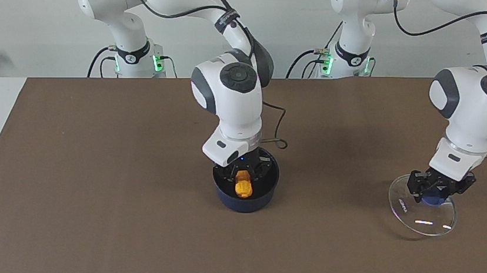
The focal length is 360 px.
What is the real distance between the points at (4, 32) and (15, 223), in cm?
133.1
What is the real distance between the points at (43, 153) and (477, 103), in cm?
107.4
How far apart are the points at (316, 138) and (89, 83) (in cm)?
77.1
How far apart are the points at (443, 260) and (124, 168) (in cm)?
86.0
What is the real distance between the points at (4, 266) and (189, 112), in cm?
63.3
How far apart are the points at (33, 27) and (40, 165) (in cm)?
111.3
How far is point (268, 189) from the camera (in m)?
0.990
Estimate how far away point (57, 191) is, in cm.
97.6
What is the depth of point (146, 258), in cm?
87.3
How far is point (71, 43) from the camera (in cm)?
189.8
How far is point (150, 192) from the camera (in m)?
0.979
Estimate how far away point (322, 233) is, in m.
0.919
